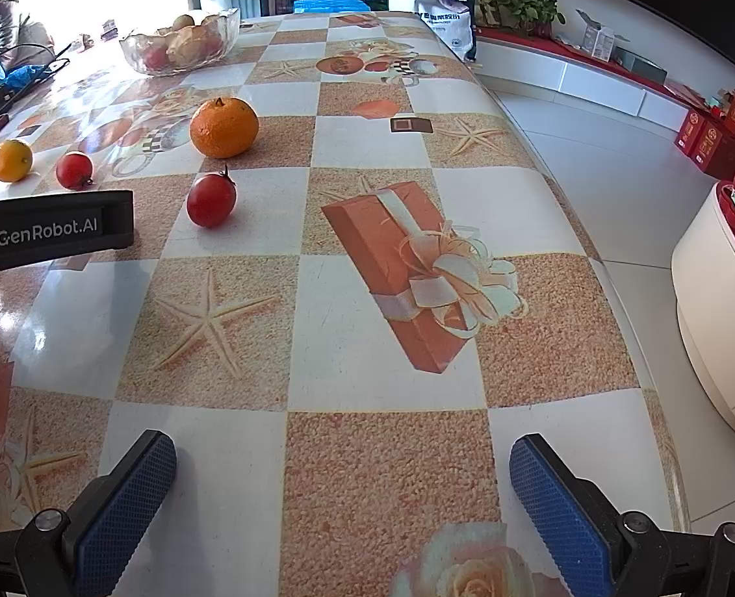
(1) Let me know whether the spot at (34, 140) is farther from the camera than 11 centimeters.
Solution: Yes.
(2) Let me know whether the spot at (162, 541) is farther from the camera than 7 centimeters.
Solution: Yes.
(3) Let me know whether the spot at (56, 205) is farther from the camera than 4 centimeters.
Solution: Yes.
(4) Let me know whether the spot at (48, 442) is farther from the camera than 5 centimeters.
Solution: Yes.
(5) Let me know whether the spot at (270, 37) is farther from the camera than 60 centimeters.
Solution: No.
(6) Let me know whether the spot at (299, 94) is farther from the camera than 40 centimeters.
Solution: No.
